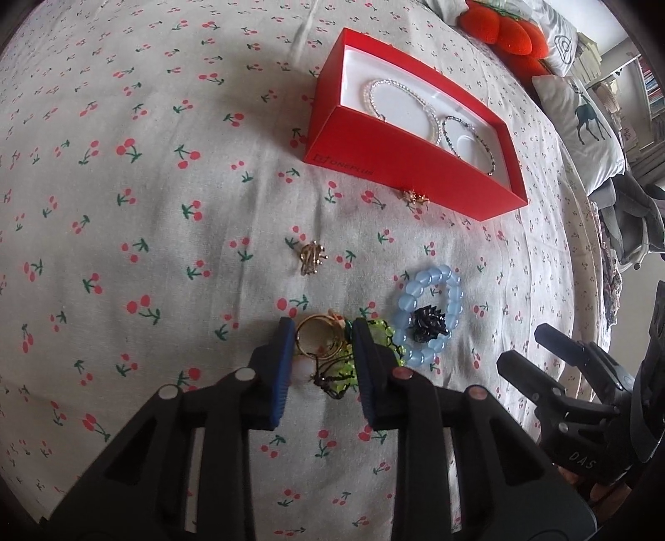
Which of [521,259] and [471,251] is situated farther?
[521,259]

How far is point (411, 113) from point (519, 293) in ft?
0.69

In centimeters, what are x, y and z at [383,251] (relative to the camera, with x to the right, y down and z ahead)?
(3.9, -0.6, 15.7)

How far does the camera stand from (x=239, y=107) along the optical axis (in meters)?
0.14

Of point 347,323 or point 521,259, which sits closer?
point 347,323

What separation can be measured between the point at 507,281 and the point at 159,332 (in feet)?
0.91

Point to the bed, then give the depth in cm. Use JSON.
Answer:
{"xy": [146, 187], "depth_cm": 10.5}

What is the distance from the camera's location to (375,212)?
16.0 centimetres

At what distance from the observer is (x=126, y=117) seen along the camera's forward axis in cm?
10.3

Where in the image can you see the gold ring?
[318, 339]

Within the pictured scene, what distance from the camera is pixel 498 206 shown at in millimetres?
172

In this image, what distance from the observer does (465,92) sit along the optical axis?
0.16 meters

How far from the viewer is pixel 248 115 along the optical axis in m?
0.14

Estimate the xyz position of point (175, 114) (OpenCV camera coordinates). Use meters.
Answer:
(-0.088, -0.088, 0.116)

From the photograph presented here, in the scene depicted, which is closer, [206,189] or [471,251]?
[206,189]

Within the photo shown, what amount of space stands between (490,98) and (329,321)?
429 millimetres

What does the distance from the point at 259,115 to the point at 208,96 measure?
0.122ft

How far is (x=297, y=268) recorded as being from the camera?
0.14m

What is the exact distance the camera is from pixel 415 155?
132mm
